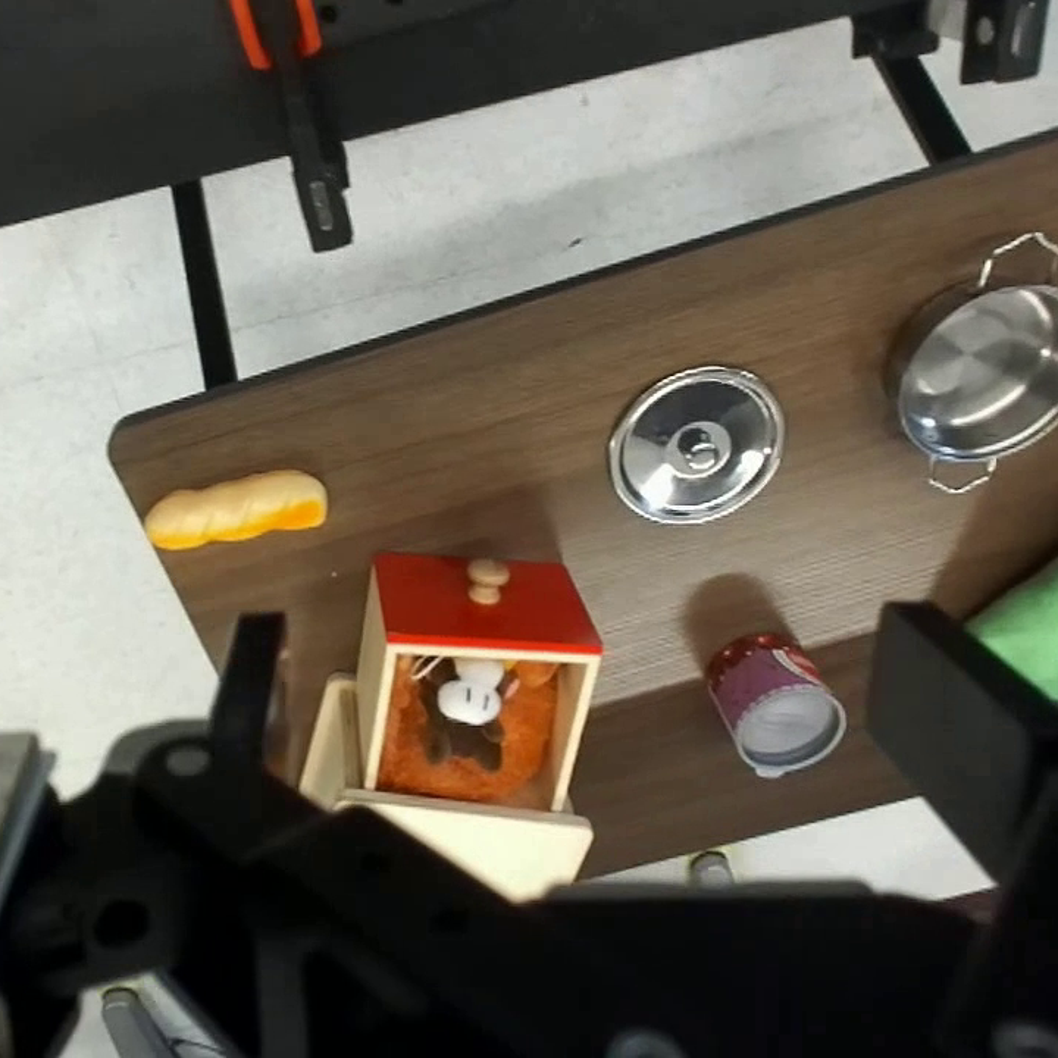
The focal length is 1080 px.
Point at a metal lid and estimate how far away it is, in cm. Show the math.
Location: (698, 444)
Edge pixels: (609, 445), (781, 445)
Apparent span = 781 - 609 = 172 px
Actual span ≈ 9.5 cm
Distance from the camera = focal length * actual span / apparent span = 1080 * 9.5 / 172 = 59.7 cm
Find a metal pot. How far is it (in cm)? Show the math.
Location: (995, 369)
Edge pixels: (941, 296), (1047, 433)
Apparent span = sqrt((1047 - 941)^2 + (433 - 296)^2) = 173 px
Actual span ≈ 9.2 cm
Distance from the camera = focal length * actual span / apparent span = 1080 * 9.2 / 173 = 57.4 cm
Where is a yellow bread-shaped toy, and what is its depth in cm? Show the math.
Location: (237, 512)
Edge pixels: (143, 525), (328, 494)
Apparent span = sqrt((328 - 143)^2 + (525 - 494)^2) = 188 px
Actual span ≈ 10.6 cm
Distance from the camera = focal length * actual span / apparent span = 1080 * 10.6 / 188 = 60.9 cm
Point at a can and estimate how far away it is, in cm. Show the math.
Location: (775, 707)
Edge pixels: (729, 645), (815, 764)
Apparent span = sqrt((815 - 729)^2 + (764 - 645)^2) = 147 px
Actual span ≈ 8.5 cm
Distance from the camera = focal length * actual span / apparent span = 1080 * 8.5 / 147 = 62.4 cm
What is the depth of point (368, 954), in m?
0.081
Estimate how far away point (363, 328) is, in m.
1.303
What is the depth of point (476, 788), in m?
0.623
